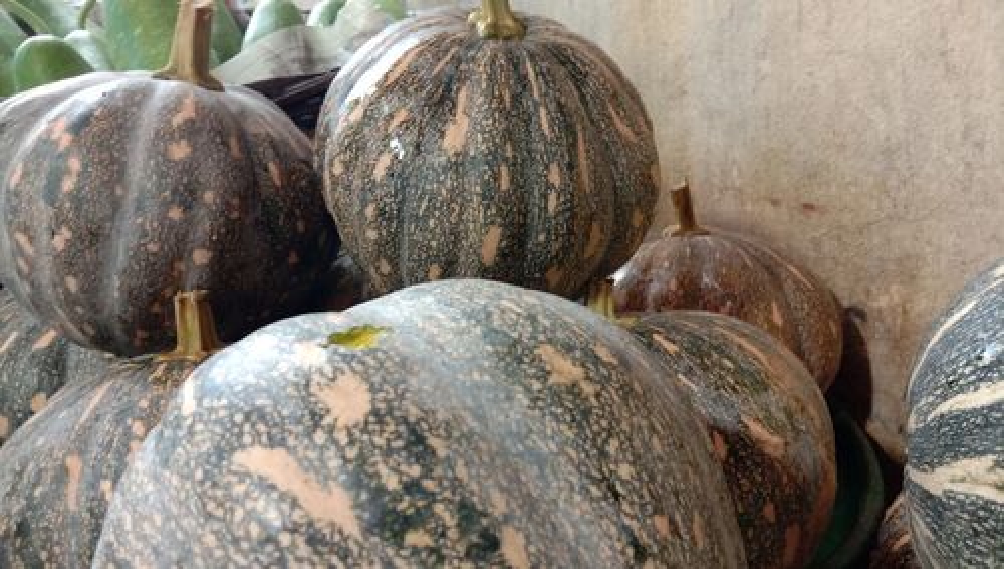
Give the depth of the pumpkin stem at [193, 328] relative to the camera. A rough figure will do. Approx. 1.1 m
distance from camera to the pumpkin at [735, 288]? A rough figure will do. Approx. 1.4 m
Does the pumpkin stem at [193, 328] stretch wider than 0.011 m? Yes
